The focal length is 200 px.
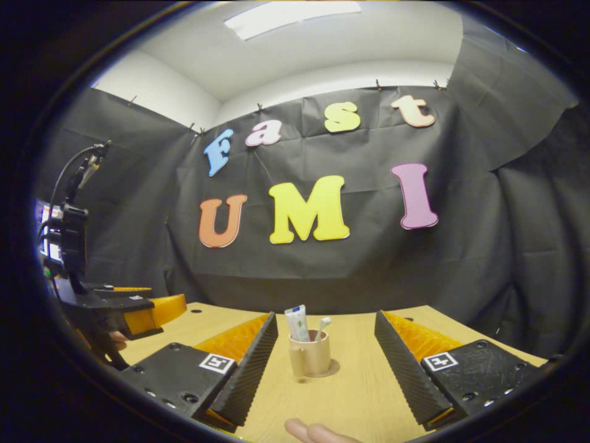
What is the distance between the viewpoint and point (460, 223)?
0.560 m

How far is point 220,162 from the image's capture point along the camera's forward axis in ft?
4.035

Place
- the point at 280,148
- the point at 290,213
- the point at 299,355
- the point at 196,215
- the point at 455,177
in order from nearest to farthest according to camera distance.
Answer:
the point at 299,355 → the point at 455,177 → the point at 290,213 → the point at 280,148 → the point at 196,215

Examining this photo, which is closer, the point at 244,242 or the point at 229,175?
the point at 244,242

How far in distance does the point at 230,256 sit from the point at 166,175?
972 mm

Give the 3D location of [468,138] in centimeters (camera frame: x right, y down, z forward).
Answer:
(80.8, -48.3, 58.6)

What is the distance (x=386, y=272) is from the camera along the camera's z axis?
66.8cm

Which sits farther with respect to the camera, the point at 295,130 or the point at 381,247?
the point at 295,130

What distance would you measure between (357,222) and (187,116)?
235.0cm

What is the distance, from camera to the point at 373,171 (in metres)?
0.795

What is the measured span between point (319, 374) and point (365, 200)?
2.342 feet

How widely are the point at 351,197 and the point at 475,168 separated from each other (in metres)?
0.616

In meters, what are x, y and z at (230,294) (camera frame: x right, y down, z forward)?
(-0.337, 0.407, 0.896)

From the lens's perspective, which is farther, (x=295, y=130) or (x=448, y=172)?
(x=295, y=130)

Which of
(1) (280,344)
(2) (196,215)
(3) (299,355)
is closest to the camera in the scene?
(3) (299,355)

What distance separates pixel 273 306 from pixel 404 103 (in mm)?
1390

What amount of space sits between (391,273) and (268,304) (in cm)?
55.0

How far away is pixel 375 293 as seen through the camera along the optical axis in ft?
2.217

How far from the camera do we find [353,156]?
86.6 cm

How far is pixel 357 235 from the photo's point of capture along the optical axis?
74.8cm

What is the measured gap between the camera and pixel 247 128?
1.228 meters

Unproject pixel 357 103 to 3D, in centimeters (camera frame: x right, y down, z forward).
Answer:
(33.4, -80.5, 93.4)

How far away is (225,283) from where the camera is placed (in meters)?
0.924
